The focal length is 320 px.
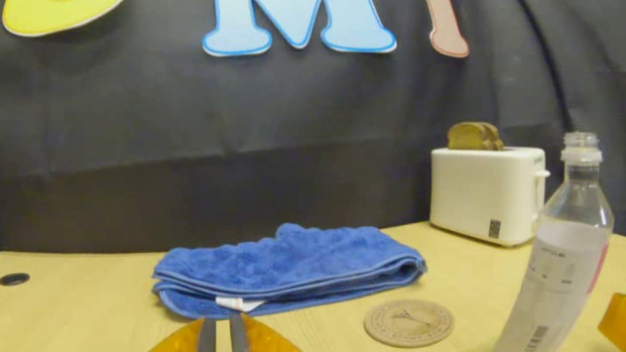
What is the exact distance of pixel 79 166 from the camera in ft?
1.429

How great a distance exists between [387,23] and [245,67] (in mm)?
347

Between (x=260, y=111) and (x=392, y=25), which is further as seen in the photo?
(x=392, y=25)

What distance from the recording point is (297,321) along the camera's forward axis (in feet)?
1.050

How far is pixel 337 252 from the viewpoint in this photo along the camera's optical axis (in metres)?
0.426

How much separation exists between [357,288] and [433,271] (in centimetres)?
13.4

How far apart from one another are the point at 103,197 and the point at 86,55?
30.5 centimetres

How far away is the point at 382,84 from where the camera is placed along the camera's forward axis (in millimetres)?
619

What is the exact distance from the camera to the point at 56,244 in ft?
1.458

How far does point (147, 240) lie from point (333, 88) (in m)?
0.474

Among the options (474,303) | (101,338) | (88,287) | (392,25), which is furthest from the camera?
(392,25)

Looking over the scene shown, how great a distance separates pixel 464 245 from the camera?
514mm

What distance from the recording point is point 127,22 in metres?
0.444

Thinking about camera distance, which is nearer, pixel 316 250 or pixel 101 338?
pixel 101 338

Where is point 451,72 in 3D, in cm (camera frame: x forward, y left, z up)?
(68.4, -35.3, 27.2)

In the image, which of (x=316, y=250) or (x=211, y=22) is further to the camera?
(x=211, y=22)

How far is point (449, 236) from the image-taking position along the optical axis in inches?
22.29

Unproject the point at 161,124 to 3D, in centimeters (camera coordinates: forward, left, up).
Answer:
(48.3, 25.2, 10.2)

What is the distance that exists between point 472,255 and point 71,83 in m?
0.763

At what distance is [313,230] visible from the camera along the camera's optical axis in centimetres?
49.8

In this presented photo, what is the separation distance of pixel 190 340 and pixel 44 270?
1.631 ft

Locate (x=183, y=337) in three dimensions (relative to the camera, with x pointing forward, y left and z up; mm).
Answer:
(104, 47, -74)

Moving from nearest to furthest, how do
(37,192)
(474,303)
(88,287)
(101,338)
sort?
(101,338) < (474,303) < (88,287) < (37,192)
